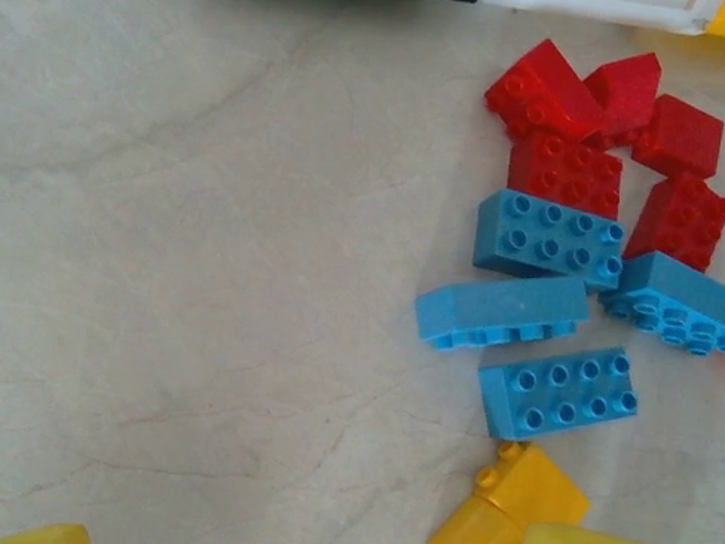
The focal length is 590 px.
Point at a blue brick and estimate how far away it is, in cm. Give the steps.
Location: (529, 235)
Endpoints: (478, 223), (622, 261)
Size in the image = sqrt((622 - 478)**2 + (261 - 223)**2) = 149 px
True size ~ 6.5 cm
Depth = focal length * true size / size in the image = 590 * 6.5 / 149 = 25.7 cm
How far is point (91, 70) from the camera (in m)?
0.239
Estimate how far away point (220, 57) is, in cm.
25.4
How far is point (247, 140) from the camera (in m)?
0.251
